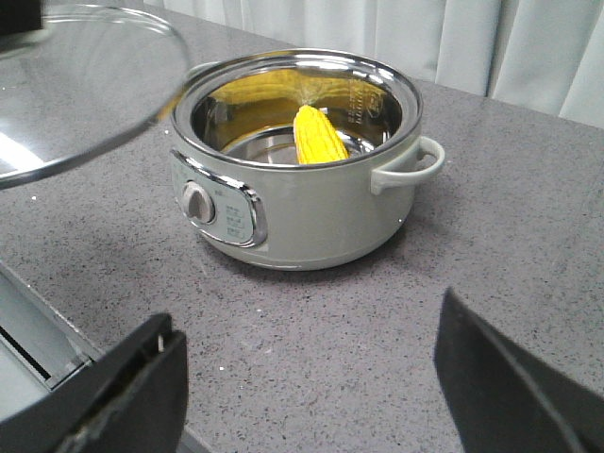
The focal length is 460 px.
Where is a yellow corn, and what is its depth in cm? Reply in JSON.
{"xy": [318, 137], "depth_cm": 46.3}
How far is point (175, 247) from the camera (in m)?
0.487
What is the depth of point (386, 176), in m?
0.372
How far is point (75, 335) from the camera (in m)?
0.416
